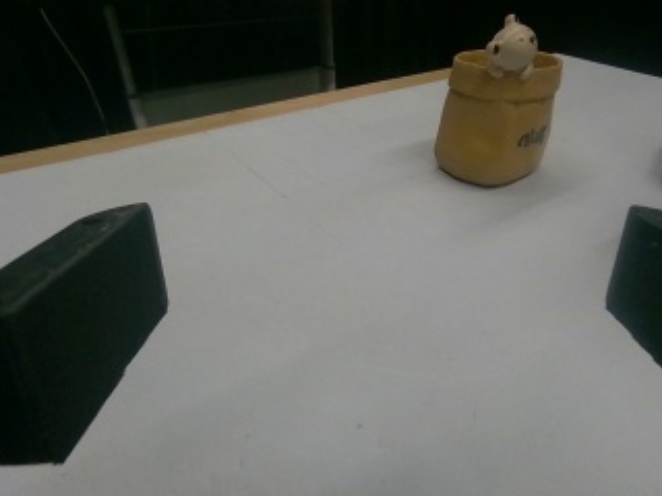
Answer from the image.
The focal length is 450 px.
> What's the depth of the tan fabric pouch at (495, 125) in this frame?
The camera is 0.284 metres from the tan fabric pouch at (495, 125).
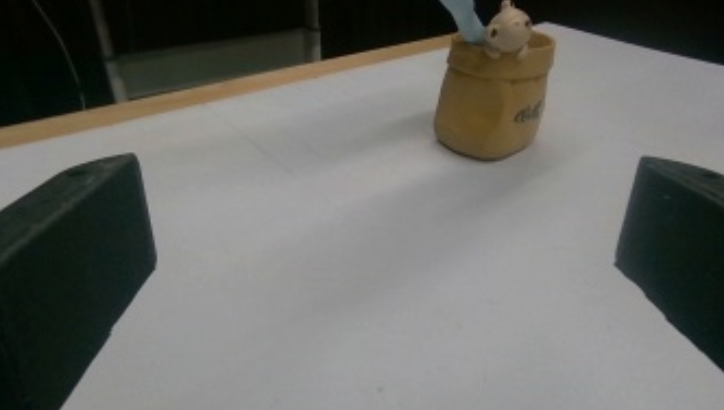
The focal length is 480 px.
> What's the depth of the tan bag-shaped holder at (493, 101) in this frame?
The camera is 0.319 metres from the tan bag-shaped holder at (493, 101).
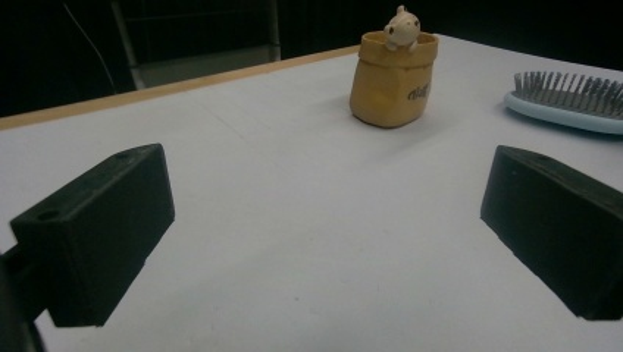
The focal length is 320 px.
> What's the depth of the spot at (165, 63) in this frame?
The camera is 1.558 metres from the spot at (165, 63).
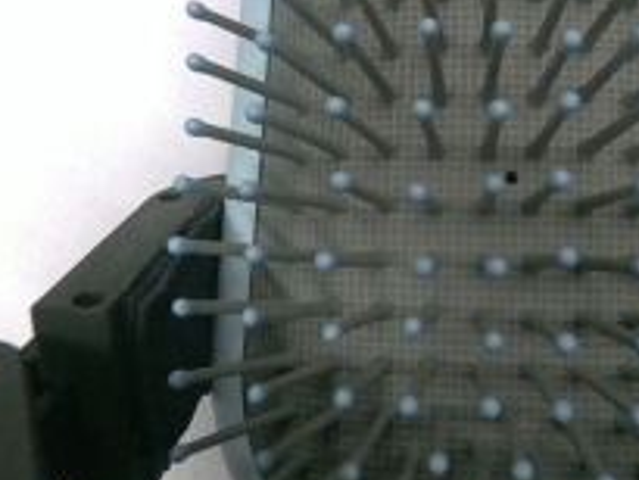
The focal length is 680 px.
> What's the depth of the spot at (434, 116) in this frame?
The camera is 0.081 metres from the spot at (434, 116).
